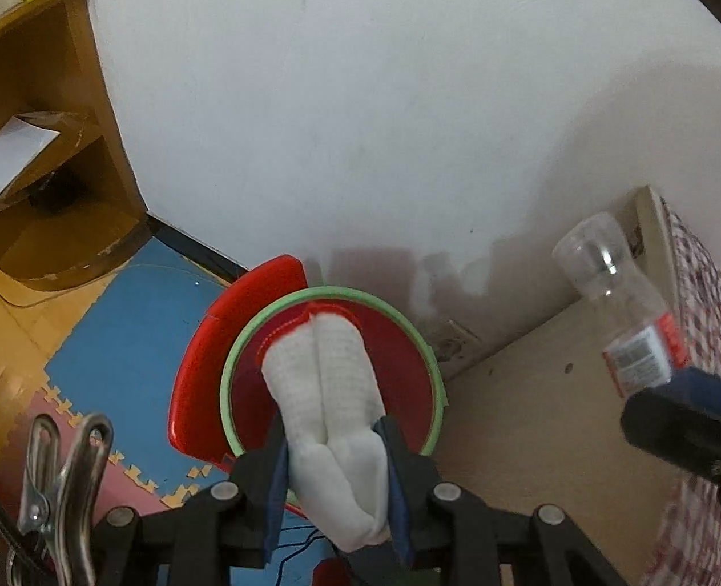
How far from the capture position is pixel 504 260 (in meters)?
0.439

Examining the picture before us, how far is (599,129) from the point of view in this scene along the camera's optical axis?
0.247m

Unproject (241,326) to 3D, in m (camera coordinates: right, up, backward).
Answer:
(-0.139, -0.038, -0.392)

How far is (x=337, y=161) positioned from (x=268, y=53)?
173 millimetres

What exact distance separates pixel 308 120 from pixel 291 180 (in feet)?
0.399

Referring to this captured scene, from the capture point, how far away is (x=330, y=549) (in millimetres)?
669

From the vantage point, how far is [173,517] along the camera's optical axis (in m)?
0.061

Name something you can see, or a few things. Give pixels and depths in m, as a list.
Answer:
- white tissue wad (329, 402): 0.109 m
- red bin (403, 356): 0.439 m

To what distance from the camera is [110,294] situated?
2.655 ft

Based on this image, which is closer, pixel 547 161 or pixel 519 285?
pixel 547 161

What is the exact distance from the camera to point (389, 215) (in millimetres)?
481

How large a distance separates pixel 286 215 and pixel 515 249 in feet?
1.218

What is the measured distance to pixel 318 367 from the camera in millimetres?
119

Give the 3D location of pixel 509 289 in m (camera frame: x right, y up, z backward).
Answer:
(0.213, 0.010, -0.470)

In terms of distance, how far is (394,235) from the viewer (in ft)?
1.653

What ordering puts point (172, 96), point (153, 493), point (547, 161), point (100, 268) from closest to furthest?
point (547, 161), point (172, 96), point (153, 493), point (100, 268)

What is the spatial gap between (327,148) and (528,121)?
0.831ft

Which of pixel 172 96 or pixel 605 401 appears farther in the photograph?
pixel 172 96
